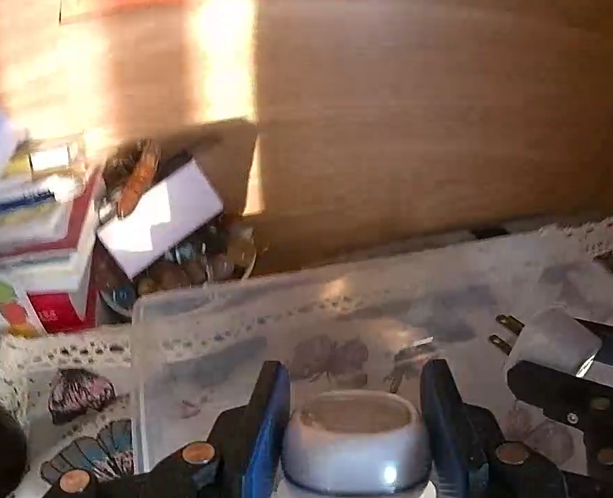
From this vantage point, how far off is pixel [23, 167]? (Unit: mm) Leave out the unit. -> 202
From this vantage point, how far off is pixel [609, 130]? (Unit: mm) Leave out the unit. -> 370
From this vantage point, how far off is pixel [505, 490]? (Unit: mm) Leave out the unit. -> 63
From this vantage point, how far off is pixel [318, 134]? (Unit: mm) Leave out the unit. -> 308
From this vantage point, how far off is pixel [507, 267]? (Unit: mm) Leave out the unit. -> 320
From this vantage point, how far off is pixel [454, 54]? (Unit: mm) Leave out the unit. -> 295
